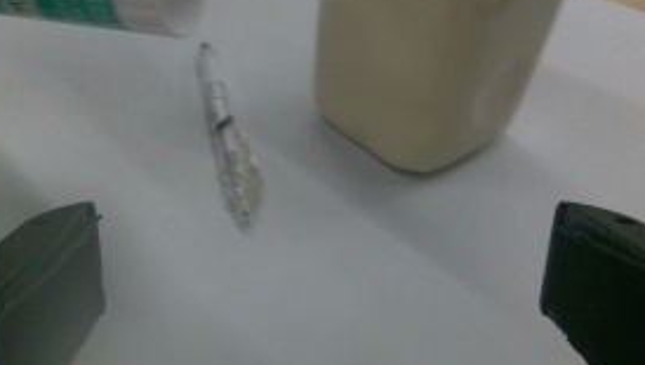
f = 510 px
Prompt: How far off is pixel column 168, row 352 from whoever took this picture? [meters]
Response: Roughly 0.162 m

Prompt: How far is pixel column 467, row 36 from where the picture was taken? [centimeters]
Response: Roughly 18.6 cm

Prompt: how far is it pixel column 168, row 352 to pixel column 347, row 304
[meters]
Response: Roughly 0.063 m

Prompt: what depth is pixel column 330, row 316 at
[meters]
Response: Roughly 0.178 m

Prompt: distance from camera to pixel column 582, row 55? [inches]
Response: Roughly 13.4 in

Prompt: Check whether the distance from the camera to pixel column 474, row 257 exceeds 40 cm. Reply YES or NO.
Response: NO

